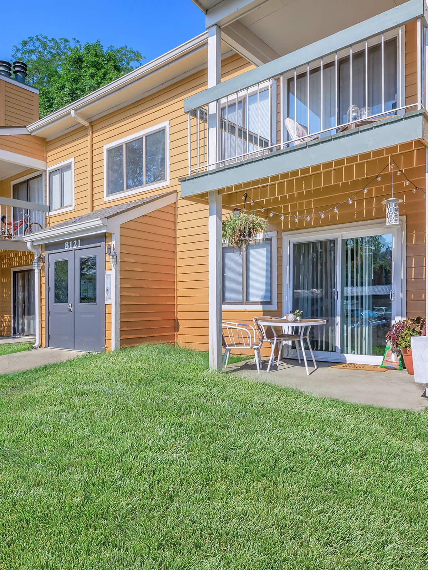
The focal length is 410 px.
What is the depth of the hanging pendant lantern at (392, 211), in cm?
459.0
